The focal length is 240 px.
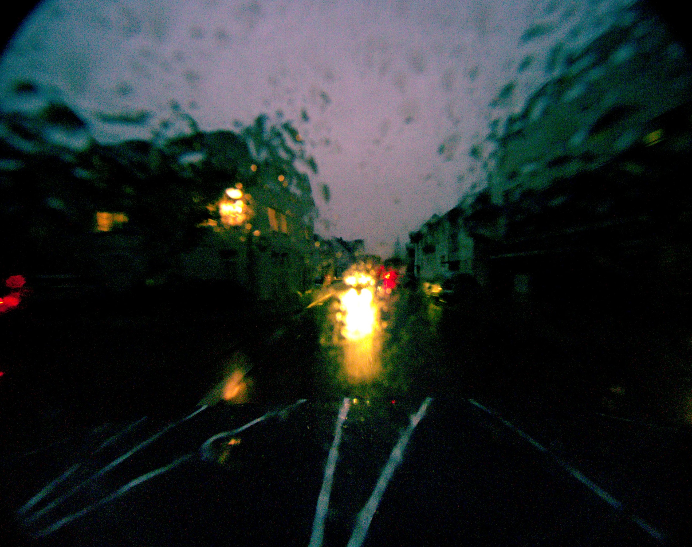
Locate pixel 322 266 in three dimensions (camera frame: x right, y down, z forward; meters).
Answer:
(-5.92, -2.21, 57.33)

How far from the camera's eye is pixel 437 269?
2878 centimetres

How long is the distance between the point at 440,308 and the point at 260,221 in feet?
31.8

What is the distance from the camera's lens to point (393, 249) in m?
35.1

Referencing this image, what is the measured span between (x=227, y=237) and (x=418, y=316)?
10055 mm

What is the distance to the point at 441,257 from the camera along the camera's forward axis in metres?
27.5

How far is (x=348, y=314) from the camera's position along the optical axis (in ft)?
32.1

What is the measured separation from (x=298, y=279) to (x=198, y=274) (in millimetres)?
6269

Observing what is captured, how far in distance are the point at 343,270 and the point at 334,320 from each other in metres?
67.8

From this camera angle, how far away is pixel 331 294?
2020cm

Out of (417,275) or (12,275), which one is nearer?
(12,275)

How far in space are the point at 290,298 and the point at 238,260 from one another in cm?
456

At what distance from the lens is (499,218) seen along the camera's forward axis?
42.2 ft

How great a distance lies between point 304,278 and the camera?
18901 millimetres

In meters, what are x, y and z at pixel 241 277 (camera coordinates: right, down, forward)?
(-5.43, 0.08, 12.44)

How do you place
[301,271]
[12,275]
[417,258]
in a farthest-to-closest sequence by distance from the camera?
[417,258], [301,271], [12,275]

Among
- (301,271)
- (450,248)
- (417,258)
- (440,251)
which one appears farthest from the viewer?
(417,258)

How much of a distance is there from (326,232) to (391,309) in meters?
70.1

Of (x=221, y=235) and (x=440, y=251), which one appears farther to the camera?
(x=440, y=251)

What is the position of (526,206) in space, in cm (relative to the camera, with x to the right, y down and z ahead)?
(792, -307, 1073)

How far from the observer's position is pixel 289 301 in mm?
14330

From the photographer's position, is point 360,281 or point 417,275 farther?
point 417,275

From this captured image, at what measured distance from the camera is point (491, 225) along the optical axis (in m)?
13.6
